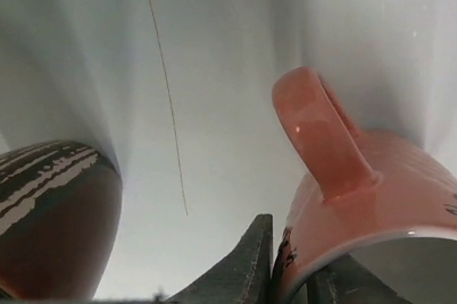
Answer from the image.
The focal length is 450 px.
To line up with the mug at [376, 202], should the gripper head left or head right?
right
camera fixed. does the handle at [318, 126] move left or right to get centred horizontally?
left
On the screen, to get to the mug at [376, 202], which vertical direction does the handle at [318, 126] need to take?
down
